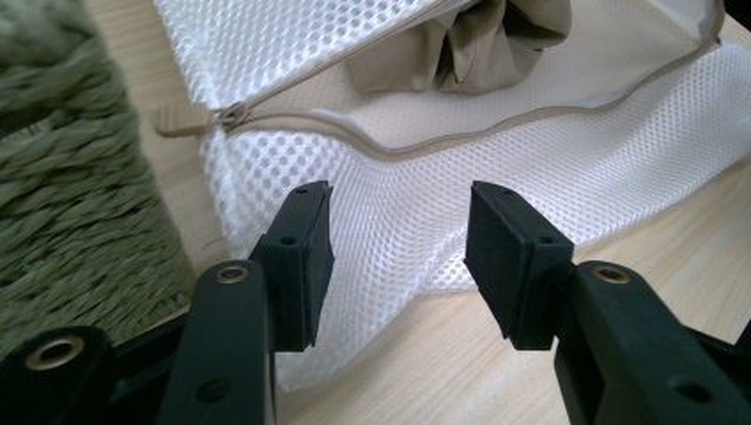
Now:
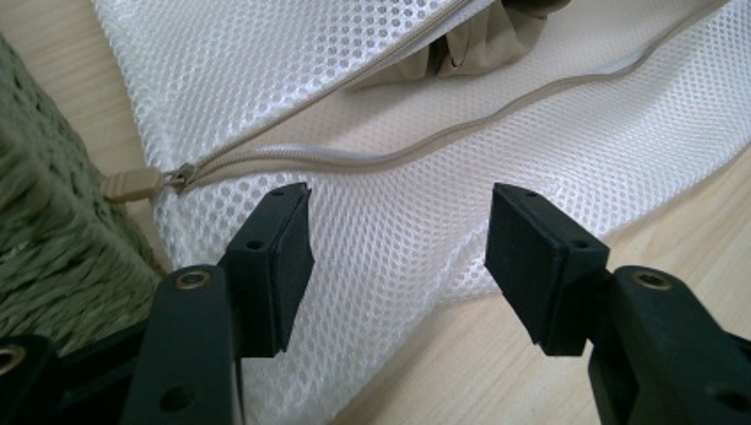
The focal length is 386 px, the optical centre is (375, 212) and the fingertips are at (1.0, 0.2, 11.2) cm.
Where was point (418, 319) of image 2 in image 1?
[403, 303]
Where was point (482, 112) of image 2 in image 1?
[475, 127]
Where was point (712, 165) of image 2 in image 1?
[671, 199]
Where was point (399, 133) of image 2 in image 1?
[400, 136]
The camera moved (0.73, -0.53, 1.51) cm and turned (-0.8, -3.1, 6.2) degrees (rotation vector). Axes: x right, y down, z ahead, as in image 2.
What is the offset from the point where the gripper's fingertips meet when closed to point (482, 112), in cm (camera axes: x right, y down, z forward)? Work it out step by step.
Match in image 1: (475, 127)
Lens distortion: small
With the camera's turn undone = (475, 127) rotated by (0.8, 3.1, -6.2) degrees = (488, 108)
Parallax in x = 488 − 482 = 6 px, too small to triangulate
Depth by eye ≈ 19.1 cm
Right of the camera = (x − centre x) × depth ÷ focal length = (482 − 375) × 19.1 ÷ 386 = 5.3 cm
Down from the camera = (y − centre y) × depth ÷ focal length = (112 − 212) × 19.1 ÷ 386 = -4.9 cm
Offset = (right, down, depth) − fingertips = (5.3, -4.9, 19.1) − (1.0, 0.2, 11.2) = (4.3, -5.1, 7.9) cm
Is that point where the fingertips would close? no
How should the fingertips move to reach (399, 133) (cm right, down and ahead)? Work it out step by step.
Match in image 1: (400, 136)
Lens distortion: small
With the camera's turn undone = (400, 136) rotated by (0.8, 3.1, -6.2) degrees = (412, 127)
Parallax in x = 412 − 399 = 13 px
Pixels from centre = 412 − 375 = 37 px
Depth = (focal length × move right − pixels from centre × move ahead) ÷ parallax = (386 × 0.73 − 37 × 1.51) ÷ 13 = (281.78 − 55.87) ÷ 13 = 225.91 ÷ 13 = 17.4 cm
Right of the camera = (x − centre x) × depth ÷ focal length = (399 − 375) × 17.4 ÷ 386 = 1.1 cm
Down from the camera = (y − centre y) × depth ÷ focal length = (133 − 212) × 17.4 ÷ 386 = -3.6 cm
Offset = (right, down, depth) − fingertips = (1.1, -3.6, 17.4) − (1.0, 0.2, 11.2) = (0.1, -3.8, 6.2) cm
Is that point where the fingertips would close? no
